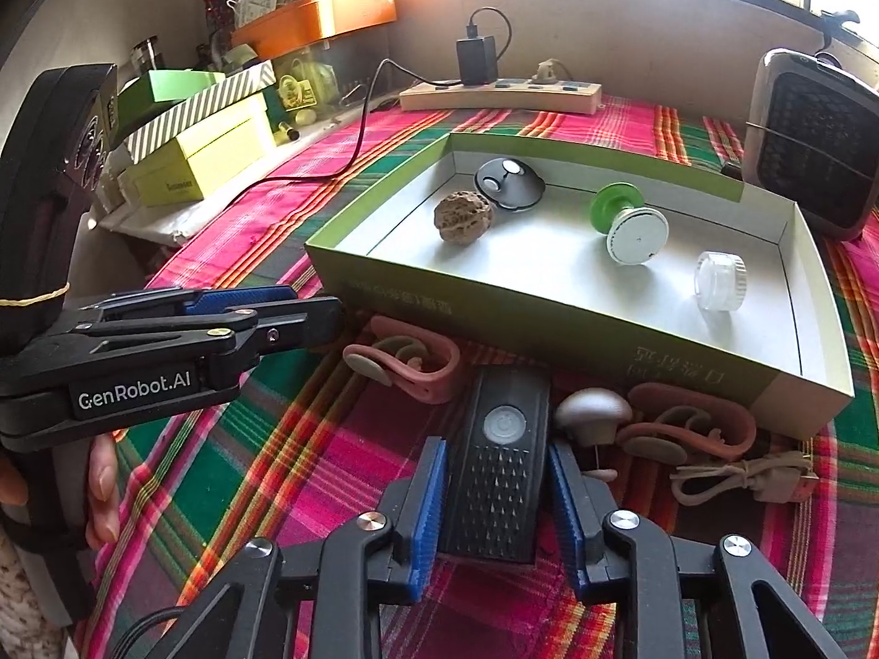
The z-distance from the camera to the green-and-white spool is 16.2 cm.
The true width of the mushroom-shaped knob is 1.9 cm.
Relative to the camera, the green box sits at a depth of 12.9 cm.
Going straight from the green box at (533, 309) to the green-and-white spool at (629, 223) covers 7.5 cm.
